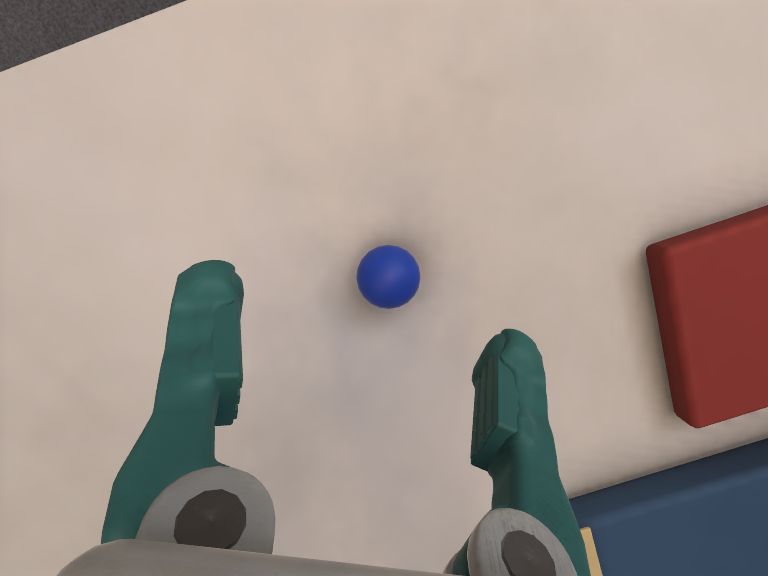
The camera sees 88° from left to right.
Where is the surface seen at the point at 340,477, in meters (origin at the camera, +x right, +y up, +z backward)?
(-0.032, -0.138, -0.291)

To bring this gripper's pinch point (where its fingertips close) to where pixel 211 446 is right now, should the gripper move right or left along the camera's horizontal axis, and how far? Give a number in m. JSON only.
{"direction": "left", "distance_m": 0.025}

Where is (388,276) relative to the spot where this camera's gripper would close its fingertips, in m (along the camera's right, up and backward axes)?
(0.008, 0.017, -0.095)

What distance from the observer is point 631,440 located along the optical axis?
0.292m

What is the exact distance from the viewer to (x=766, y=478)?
0.270 meters

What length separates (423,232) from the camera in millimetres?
250

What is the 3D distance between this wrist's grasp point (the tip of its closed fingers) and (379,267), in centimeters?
9.9

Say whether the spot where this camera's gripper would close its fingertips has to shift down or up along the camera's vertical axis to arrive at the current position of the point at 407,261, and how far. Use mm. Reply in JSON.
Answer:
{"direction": "up", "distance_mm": 26}

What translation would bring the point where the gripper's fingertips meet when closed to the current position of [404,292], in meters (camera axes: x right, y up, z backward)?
(0.017, 0.009, -0.100)

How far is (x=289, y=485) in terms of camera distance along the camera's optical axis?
0.291 metres

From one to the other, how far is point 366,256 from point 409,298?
0.034m

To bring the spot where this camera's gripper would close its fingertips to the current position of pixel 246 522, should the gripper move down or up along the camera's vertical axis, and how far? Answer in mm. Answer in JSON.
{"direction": "down", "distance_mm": 23}

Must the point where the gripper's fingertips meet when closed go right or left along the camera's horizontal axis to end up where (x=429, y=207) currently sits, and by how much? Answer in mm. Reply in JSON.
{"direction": "right", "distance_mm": 33}

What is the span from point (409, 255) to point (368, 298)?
34mm

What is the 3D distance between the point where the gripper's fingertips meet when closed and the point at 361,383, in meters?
0.161

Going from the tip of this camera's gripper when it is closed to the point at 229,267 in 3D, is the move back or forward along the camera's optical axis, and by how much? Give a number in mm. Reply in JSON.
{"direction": "back", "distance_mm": 18}

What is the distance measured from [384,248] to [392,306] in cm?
3.3

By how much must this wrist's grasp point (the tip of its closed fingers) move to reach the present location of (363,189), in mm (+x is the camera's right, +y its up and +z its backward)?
(-7, 71, -120)

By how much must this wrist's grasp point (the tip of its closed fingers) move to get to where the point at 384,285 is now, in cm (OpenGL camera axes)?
(0.5, 1.3, -9.6)

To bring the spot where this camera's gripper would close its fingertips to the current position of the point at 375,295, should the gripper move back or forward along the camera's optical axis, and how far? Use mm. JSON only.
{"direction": "forward", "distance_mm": 101}
